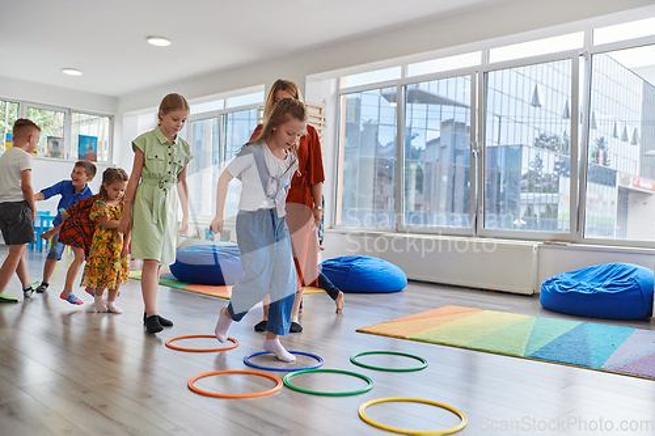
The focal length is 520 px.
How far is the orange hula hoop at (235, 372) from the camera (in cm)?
190.6
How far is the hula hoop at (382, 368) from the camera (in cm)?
238.1
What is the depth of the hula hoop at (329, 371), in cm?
192.8
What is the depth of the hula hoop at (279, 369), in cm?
230.1
